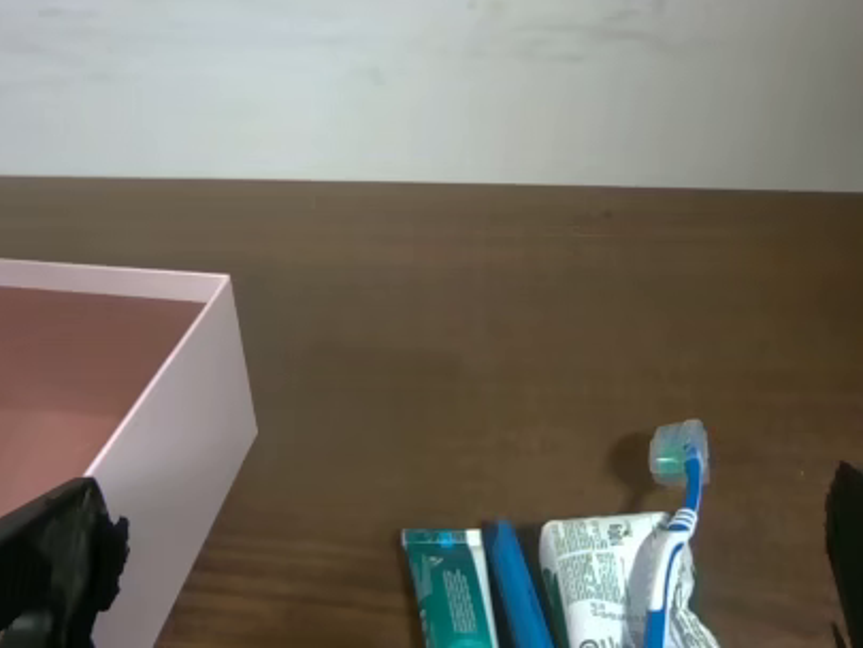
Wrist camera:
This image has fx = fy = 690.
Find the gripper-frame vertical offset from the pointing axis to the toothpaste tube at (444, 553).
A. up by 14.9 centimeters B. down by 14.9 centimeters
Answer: B
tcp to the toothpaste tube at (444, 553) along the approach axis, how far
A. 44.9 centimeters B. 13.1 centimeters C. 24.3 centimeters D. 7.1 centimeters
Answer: B
